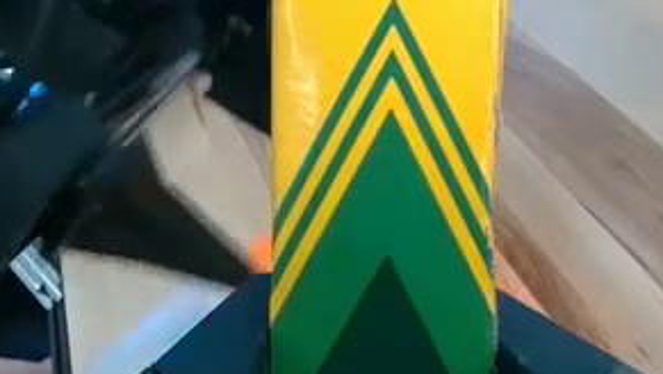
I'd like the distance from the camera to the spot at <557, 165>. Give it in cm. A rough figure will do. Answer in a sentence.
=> From the lens, the spot at <557, 165> is about 38 cm away.
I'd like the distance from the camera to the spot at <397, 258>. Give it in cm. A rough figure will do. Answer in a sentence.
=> From the lens, the spot at <397, 258> is about 8 cm away.
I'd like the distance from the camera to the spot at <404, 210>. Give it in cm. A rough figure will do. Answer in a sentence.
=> From the lens, the spot at <404, 210> is about 8 cm away.
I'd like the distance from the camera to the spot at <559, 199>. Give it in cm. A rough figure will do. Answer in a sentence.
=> From the lens, the spot at <559, 199> is about 37 cm away.
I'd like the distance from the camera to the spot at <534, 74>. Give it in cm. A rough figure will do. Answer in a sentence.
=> From the lens, the spot at <534, 74> is about 41 cm away.
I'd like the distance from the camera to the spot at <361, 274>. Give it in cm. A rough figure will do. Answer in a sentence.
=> From the lens, the spot at <361, 274> is about 8 cm away.
